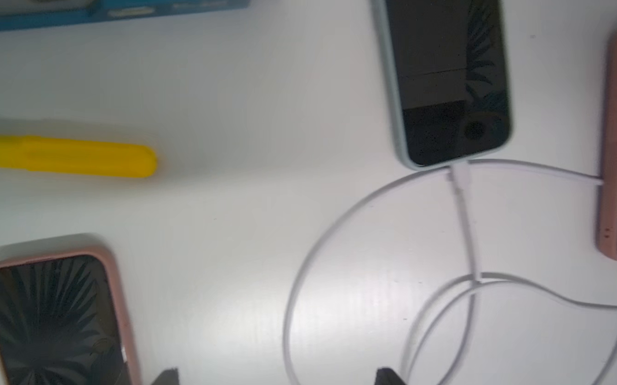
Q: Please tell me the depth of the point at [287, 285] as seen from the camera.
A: 201 millimeters
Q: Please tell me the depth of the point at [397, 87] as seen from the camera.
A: 194 millimeters
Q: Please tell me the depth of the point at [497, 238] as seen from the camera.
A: 231 millimeters
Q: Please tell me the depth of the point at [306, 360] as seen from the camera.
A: 210 millimeters
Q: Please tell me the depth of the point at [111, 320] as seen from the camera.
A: 170 millimeters
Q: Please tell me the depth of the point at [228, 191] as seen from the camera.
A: 188 millimeters
